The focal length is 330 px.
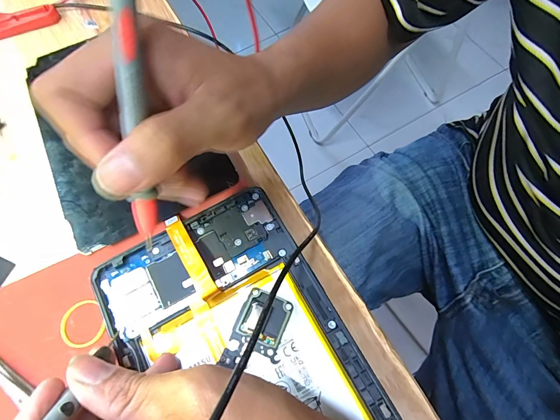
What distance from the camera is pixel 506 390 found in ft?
1.071

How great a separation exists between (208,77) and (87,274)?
15.3cm

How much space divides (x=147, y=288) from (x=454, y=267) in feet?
0.998

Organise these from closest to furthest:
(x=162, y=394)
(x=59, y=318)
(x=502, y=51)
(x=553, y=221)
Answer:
(x=162, y=394) → (x=59, y=318) → (x=553, y=221) → (x=502, y=51)

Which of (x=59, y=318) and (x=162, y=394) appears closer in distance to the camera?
(x=162, y=394)

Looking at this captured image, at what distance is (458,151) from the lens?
15.76 inches

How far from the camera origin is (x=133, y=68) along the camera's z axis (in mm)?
126

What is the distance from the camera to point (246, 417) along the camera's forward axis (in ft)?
0.414

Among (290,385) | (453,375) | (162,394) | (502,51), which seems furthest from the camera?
(502,51)

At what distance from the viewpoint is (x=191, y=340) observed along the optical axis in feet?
0.638

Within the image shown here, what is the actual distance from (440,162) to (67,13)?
16.82 inches

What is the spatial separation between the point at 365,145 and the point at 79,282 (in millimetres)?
1011

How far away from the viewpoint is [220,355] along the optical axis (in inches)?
7.40

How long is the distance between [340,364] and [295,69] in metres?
0.182

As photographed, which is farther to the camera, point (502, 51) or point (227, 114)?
point (502, 51)

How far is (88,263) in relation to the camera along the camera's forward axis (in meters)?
0.216

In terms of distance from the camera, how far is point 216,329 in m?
0.194

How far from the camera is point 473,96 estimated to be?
1.169 metres

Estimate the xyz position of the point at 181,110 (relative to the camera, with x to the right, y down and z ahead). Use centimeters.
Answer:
(-4.1, -4.1, 13.7)

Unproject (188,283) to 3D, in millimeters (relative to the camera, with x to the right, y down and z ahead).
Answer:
(-57, 46, 206)

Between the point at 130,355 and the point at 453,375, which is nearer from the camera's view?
the point at 130,355

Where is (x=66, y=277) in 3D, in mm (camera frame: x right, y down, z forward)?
(-139, 44, 214)

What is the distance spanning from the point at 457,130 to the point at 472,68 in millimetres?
969
